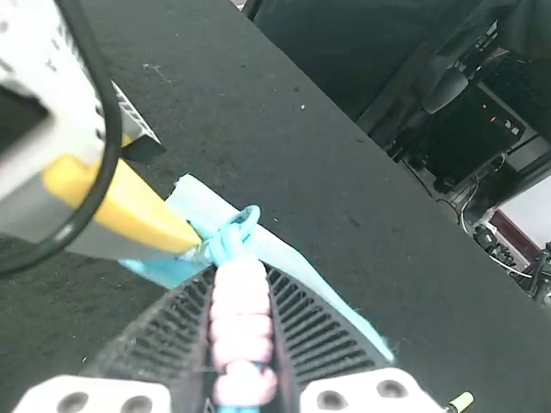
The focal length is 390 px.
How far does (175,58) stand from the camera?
1.467 ft

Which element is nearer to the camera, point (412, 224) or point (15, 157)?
point (15, 157)

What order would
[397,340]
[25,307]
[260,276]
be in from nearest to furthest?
[260,276] → [25,307] → [397,340]

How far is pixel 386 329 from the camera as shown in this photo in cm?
35.5

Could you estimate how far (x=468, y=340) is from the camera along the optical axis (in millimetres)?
380

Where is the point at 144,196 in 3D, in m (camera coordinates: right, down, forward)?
(-0.038, -0.002, 0.118)

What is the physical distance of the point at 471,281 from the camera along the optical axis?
42.2 centimetres

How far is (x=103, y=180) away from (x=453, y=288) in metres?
0.400

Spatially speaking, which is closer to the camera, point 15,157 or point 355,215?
point 15,157

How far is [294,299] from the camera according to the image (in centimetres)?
10.9

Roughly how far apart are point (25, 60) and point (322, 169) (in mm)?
373

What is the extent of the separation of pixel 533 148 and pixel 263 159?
4.516ft

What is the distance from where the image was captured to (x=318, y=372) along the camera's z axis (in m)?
0.083

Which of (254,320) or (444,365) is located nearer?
(254,320)

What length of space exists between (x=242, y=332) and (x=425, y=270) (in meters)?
0.349

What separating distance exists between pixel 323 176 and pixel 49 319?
11.24 inches

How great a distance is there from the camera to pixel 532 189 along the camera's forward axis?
1511 mm

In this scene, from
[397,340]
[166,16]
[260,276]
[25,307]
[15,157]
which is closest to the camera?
[15,157]

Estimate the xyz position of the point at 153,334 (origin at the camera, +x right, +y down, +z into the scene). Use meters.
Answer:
(-0.027, 0.031, 0.091)

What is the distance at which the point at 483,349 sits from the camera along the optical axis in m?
0.380

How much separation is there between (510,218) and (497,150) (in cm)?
43.4

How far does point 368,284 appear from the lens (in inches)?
14.70

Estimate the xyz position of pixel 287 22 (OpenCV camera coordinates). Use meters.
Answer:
(0.032, -0.333, 0.722)
